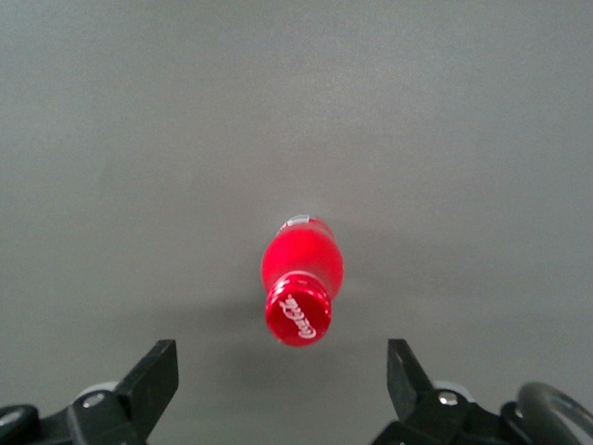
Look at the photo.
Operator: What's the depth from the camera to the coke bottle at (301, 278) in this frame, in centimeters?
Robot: 14.3 centimeters.
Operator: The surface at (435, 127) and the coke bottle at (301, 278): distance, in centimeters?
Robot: 23.2 centimeters.
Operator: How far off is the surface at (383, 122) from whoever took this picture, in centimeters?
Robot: 31.3 centimeters.
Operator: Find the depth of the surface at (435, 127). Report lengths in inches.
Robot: 12.3 inches.
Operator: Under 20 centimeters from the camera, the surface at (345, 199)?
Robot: No.
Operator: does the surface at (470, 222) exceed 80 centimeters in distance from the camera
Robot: No.
